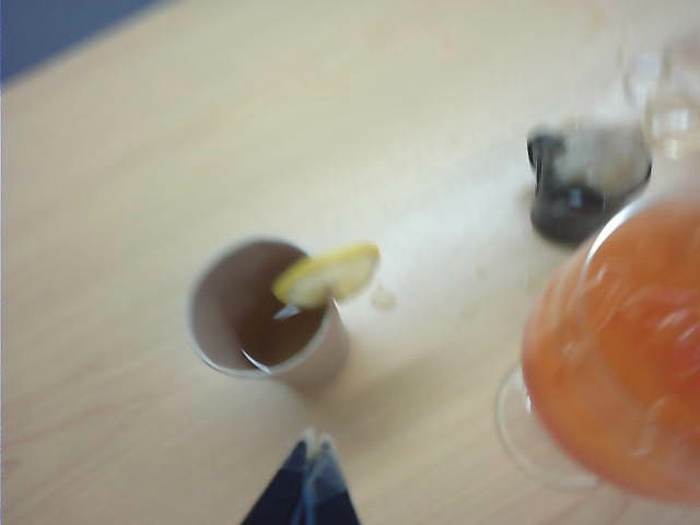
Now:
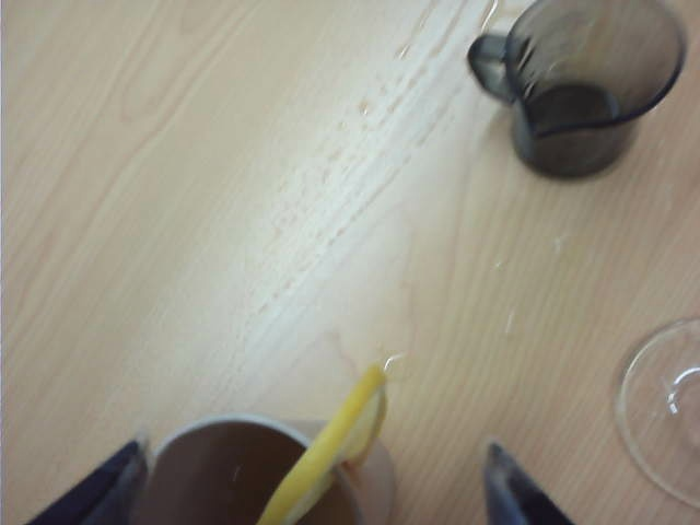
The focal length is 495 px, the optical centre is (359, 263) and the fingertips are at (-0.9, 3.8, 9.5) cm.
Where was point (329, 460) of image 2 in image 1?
[327, 269]
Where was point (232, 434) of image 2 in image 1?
[280, 262]
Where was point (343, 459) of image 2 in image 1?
[334, 285]
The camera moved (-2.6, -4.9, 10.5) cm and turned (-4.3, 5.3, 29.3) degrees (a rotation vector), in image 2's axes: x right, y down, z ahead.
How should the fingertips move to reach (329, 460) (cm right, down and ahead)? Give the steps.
In image 1: (327, 269)
Lens distortion: small
Without the rotation = (327, 269) rotated by (4.3, -5.3, -29.3) degrees = (280, 260)
Shift in y = 260 - 460 = -200 px
Pixels from centre = 260 - 263 = -3 px
Depth = (focal length * move down - pixels from centre * move ahead) / shift = (495 * (-4.9) - (-3) * 10.5) / (-200) = (-2425.5 - (-31.5)) / (-200) = -2394 / (-200) = 12.0 cm
Right of the camera = (x - centre x) * depth / focal length = (329 - 359) * 12.0 / 495 = -0.7 cm
Down from the camera = (y - centre y) * depth / focal length = (460 - 263) * 12.0 / 495 = 4.8 cm
Offset = (right, down, depth) - fingertips = (-0.7, 4.8, 12.0) - (-0.9, 3.8, 9.5) = (0.2, 1.0, 2.5) cm
Between the fingers? no
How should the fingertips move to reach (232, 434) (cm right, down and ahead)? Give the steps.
In image 1: (280, 262)
Lens distortion: small
Without the rotation = (280, 262) rotated by (4.3, -5.3, -29.3) degrees = (235, 277)
Shift in y = 277 - 434 = -157 px
Pixels from centre = 277 - 263 = 14 px
Depth = (focal length * move down - pixels from centre * move ahead) / shift = (495 * (-4.9) - 14 * 10.5) / (-157) = (-2425.5 - 147) / (-157) = -2572.5 / (-157) = 16.4 cm
Right of the camera = (x - centre x) * depth / focal length = (232 - 359) * 16.4 / 495 = -4.2 cm
Down from the camera = (y - centre y) * depth / focal length = (434 - 263) * 16.4 / 495 = 5.7 cm
Offset = (right, down, depth) - fingertips = (-4.2, 5.7, 16.4) - (-0.9, 3.8, 9.5) = (-3.3, 1.9, 6.9) cm
Between the fingers? no
